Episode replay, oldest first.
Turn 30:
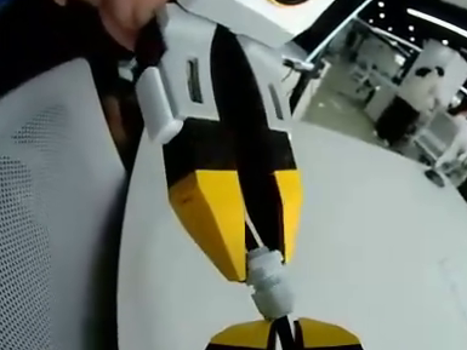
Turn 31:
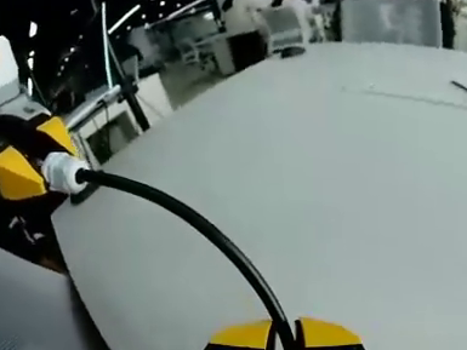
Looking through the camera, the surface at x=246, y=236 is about 25.8 cm away.
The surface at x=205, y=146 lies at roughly 46.9 cm from the camera.
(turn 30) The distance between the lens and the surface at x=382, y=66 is 409.4 cm.
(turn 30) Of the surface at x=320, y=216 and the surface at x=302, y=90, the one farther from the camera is the surface at x=302, y=90.
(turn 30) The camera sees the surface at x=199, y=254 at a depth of 27.9 cm.
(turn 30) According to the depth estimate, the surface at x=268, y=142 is 13.1 cm from the camera.
